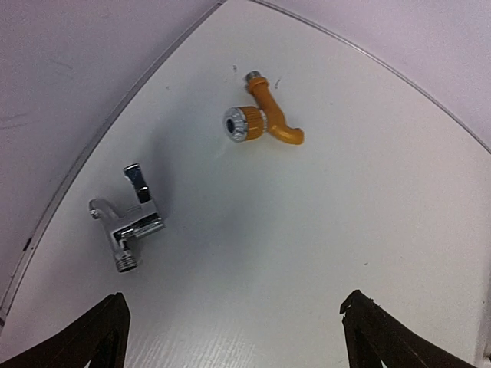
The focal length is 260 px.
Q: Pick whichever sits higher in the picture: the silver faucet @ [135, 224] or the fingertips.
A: The silver faucet @ [135, 224]
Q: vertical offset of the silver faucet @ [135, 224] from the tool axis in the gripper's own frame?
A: 5.1cm down
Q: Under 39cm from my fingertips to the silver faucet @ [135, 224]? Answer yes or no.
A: Yes
